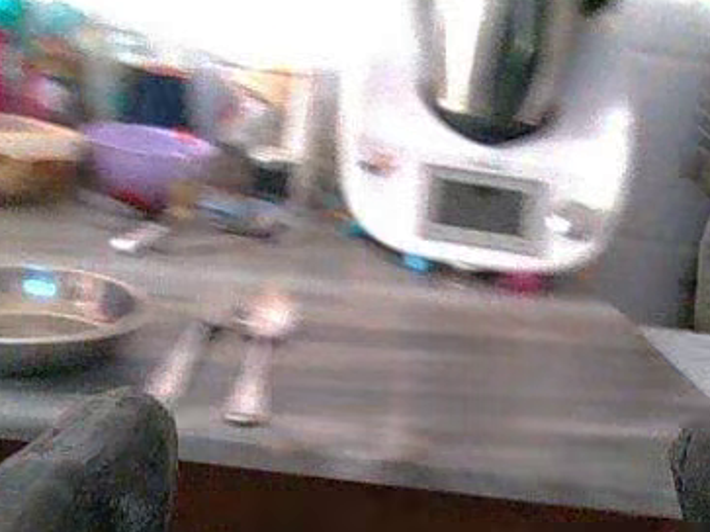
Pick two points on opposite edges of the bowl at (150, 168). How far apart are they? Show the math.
True span ≈ 11.3 cm
Endpoints: (90, 159), (200, 177)
Span in pixels = √((200 − 90)² + (177 − 159)²) = 111 px
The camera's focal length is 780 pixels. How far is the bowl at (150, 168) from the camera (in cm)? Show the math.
Distance from the camera = focal length × true span ÷ span in pixels = 780 × 11.3 ÷ 111 = 79.4 cm
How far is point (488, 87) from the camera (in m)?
0.77
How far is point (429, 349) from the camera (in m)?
0.55
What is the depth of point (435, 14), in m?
0.80
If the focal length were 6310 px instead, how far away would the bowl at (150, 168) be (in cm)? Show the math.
Distance from the camera = focal length × true span ÷ span in pixels = 6310 × 11.3 ÷ 111 = 642.4 cm
